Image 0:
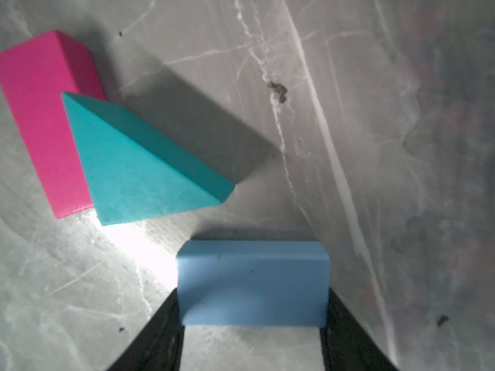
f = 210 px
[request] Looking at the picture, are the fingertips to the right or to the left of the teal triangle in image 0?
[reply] right
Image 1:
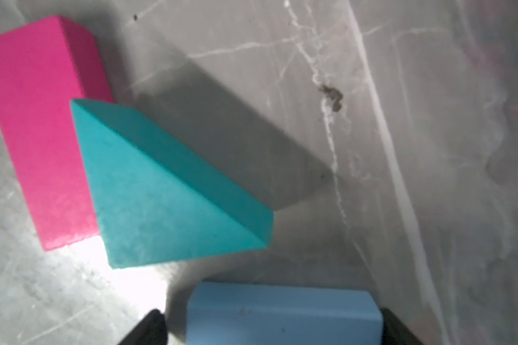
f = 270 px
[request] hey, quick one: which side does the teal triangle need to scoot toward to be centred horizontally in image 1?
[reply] right
